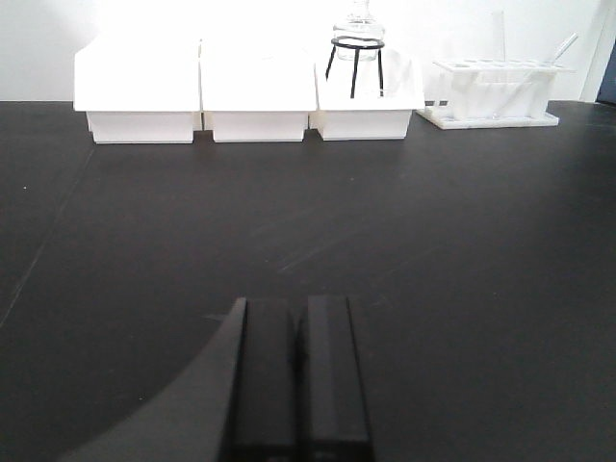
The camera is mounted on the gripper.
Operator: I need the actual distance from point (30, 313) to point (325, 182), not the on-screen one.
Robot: 0.336 m
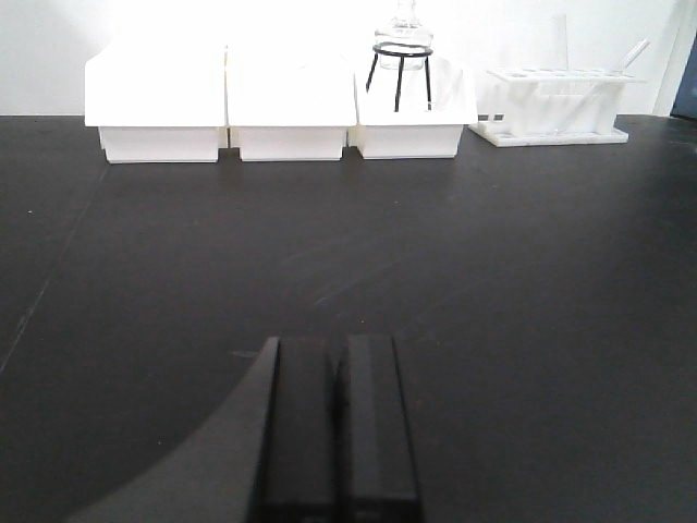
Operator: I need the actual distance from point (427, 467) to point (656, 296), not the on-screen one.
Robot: 0.448 m
